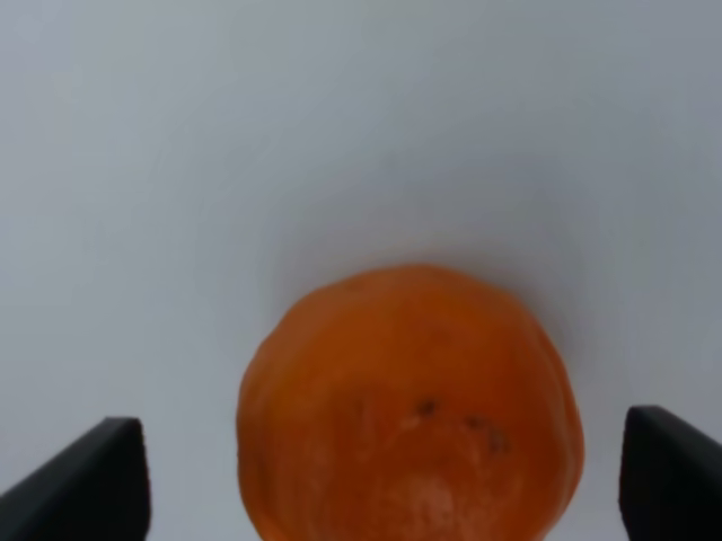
Move the end effector until it points at the orange — how far in each direction, sideways and vertical (inches)?
0.2 in to the right / 0.2 in up.
